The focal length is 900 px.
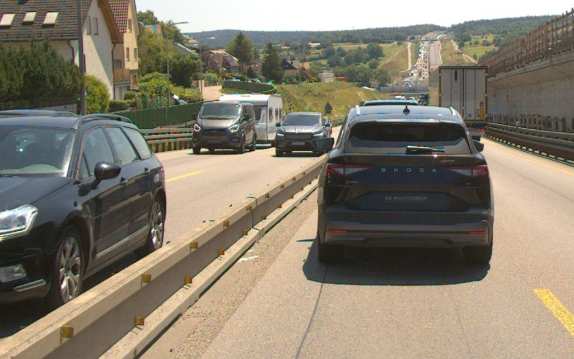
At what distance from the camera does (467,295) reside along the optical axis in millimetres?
7755

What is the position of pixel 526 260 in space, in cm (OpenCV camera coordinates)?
(254, 83, 947)

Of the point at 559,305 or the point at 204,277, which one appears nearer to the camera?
the point at 559,305

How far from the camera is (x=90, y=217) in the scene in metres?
7.85

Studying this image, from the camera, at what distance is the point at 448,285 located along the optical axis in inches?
326

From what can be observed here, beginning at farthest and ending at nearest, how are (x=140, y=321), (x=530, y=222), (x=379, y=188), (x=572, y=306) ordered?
(x=530, y=222)
(x=379, y=188)
(x=572, y=306)
(x=140, y=321)

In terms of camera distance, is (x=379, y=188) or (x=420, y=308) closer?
(x=420, y=308)

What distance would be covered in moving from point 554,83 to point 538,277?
46.1 meters

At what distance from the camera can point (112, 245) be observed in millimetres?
8447

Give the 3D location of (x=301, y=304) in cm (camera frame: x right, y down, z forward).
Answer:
(13, 98, 760)

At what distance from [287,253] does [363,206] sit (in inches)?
74.3

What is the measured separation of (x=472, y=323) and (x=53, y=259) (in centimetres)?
333

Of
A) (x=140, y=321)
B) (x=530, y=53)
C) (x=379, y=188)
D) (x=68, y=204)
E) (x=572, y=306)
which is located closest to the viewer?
(x=140, y=321)

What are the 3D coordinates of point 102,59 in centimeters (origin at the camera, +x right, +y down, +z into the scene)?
(-1466, -921, 7385)

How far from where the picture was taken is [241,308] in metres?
7.42

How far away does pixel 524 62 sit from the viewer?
55.2 metres

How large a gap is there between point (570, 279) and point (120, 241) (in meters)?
4.23

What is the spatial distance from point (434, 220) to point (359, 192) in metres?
0.74

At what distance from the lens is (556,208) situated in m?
14.7

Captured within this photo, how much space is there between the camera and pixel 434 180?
8.36 metres

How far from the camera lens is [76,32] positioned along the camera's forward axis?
6532 cm

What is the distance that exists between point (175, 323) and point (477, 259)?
136 inches
